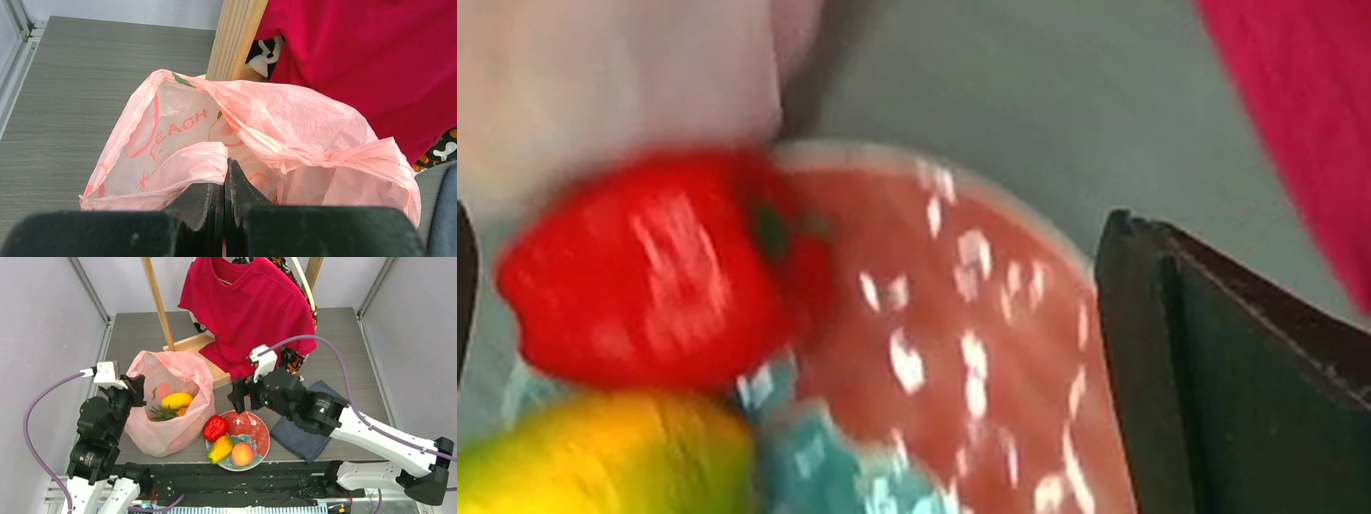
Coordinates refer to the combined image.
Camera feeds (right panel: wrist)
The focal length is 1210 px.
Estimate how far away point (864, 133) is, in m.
0.42
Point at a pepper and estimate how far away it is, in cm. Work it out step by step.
Position in the image: (658, 269)
Endpoints: (519, 339), (806, 221)
Size in the image = √((806 − 519)² + (339 − 221)²) = 310 px
Physical size ≈ 9.3 cm
Distance = focal length × physical size / size in the image = 1210 × 9.3 / 310 = 36.3 cm
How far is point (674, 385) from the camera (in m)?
0.35
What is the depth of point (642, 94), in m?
0.33
